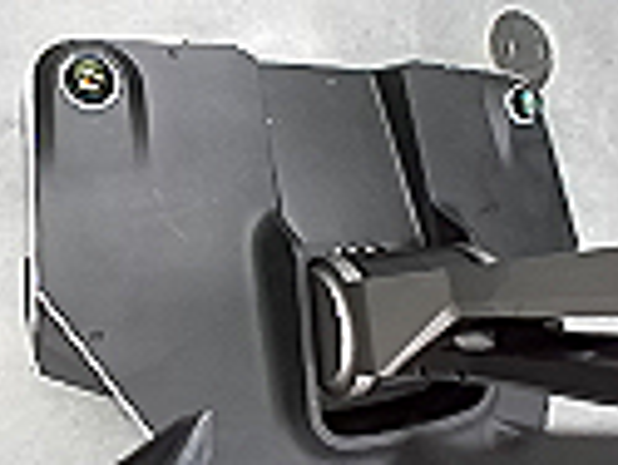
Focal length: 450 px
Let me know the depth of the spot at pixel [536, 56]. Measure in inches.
around 42.6 in
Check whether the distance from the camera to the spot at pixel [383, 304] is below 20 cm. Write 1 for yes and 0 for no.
0
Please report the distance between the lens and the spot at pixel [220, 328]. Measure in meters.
around 0.403 m
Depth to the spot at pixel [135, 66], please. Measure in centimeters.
around 43.3 cm
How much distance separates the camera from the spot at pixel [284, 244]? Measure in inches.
around 16.4 in
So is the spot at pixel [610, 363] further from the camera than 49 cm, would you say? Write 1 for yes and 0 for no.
0
